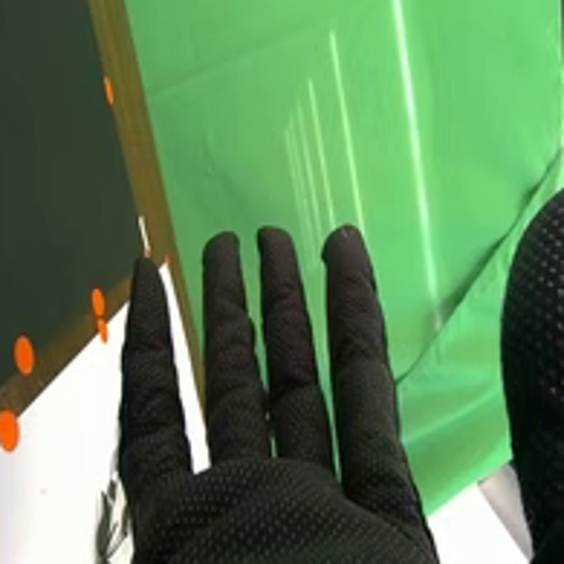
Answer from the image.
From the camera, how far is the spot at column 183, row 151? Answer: 0.560 meters
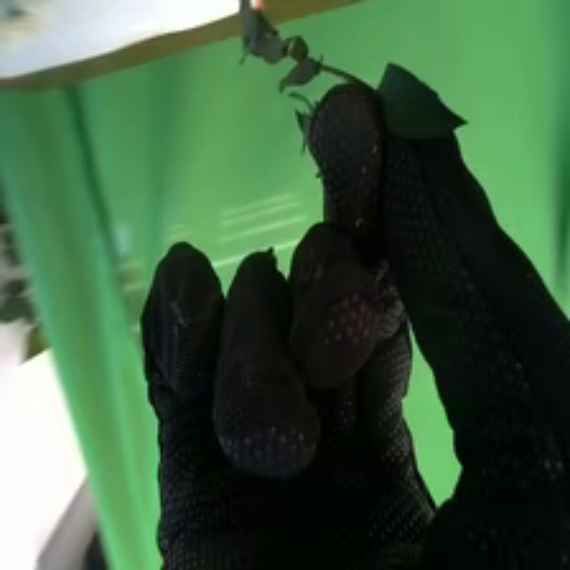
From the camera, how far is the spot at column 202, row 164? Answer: 0.453 meters
